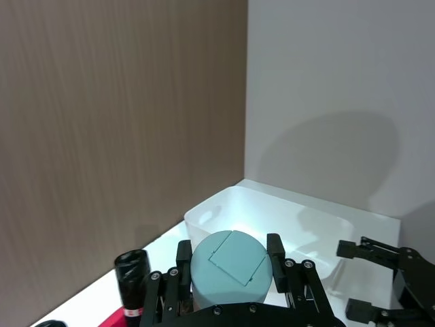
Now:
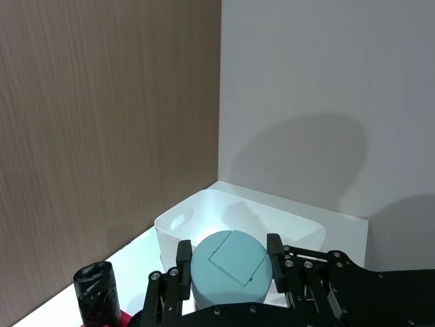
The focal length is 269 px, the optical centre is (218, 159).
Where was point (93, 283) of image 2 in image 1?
[131, 268]
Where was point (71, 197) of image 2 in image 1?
[109, 190]
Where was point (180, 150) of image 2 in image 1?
[208, 147]
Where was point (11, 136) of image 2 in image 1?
[58, 134]
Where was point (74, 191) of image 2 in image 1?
[111, 185]
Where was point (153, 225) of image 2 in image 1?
[183, 219]
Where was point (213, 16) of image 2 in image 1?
[240, 16]
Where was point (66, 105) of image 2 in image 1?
[104, 105]
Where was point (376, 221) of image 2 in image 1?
[409, 221]
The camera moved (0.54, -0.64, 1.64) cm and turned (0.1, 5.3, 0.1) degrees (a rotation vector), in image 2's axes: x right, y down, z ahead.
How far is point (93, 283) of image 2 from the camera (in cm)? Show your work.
In image 1: (131, 268)
Lens distortion: small
Corrected for the turn = (131, 268) rotated by (-0.1, -5.3, -0.1) degrees = (103, 273)
Disparity in x = 103 - 93 = 10 px
Pixels from centre = 103 - 218 = -115 px
Depth = (focal length * move right - pixels from centre * move ahead) / disparity = (269 * 0.54 - (-115) * 1.64) / 10 = (145.26 - (-188.6)) / 10 = 333.86 / 10 = 33.4 cm
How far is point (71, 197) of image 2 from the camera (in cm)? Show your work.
In image 1: (109, 190)
Lens distortion: small
Corrected for the turn = (109, 190) rotated by (-0.1, -5.3, -0.1) degrees = (79, 192)
Disparity in x = 79 - 71 = 8 px, too small to triangulate
Depth by eye ≈ 49.1 cm
